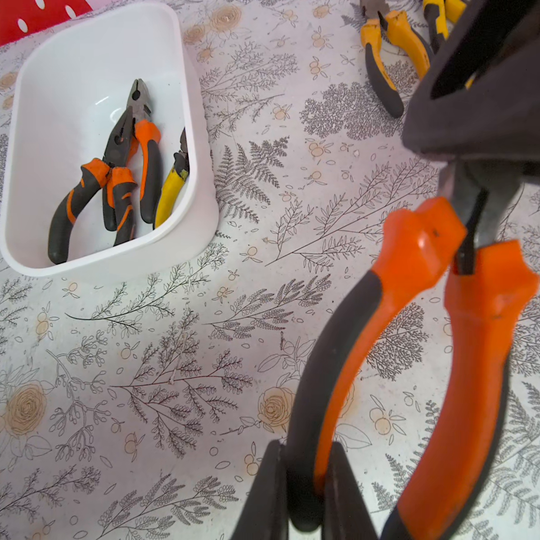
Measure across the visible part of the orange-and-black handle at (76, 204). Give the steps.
Physical size: about 9.1 cm
Endpoints: (49, 258), (100, 160)
Apparent size = sqrt((100 - 49)^2 + (258 - 160)^2) = 110 px
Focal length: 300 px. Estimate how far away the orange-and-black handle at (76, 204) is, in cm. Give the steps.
Distance = focal length * physical size / apparent size = 300 * 9.1 / 110 = 24.8 cm
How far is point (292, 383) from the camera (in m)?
0.22
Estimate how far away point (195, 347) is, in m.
0.24
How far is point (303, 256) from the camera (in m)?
0.24
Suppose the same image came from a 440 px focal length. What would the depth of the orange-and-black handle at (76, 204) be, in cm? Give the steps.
Distance = focal length * physical size / apparent size = 440 * 9.1 / 110 = 36.4 cm
